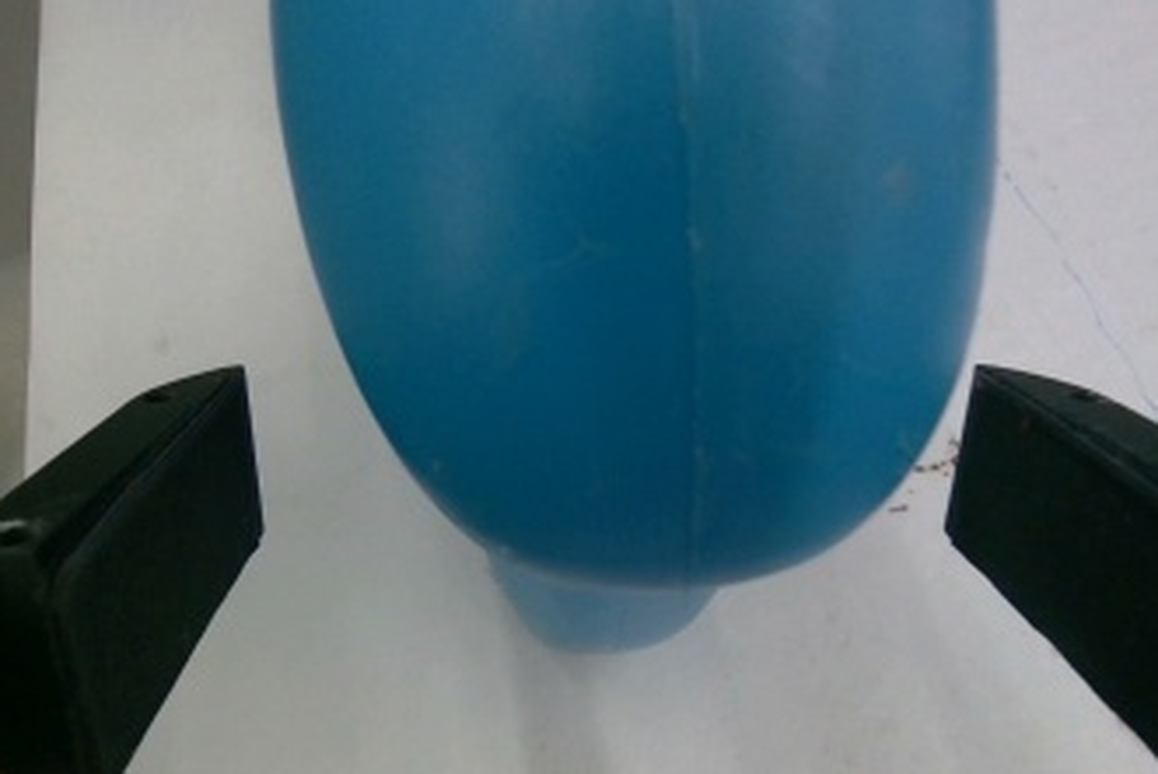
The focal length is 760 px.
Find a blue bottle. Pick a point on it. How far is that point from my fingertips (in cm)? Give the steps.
Where the fingertips would meet: at (590, 397), depth ≈ 11.2 cm
Blue bottle: at (641, 134), depth ≈ 3.9 cm
Forward = object depth − fingertip depth = 3.9 − 11.2 = -7.3 cm
Right of the fingertips ≈ -0.3 cm
Down from the fingertips ≈ -1.8 cm
Straight-line distance = √(forward² + right² + down²) = √((-7.3)² + (-0.3)² + (-1.8)²) = 7.5 cm
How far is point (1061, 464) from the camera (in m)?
0.077
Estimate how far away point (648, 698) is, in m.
0.179
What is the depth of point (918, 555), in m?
0.189
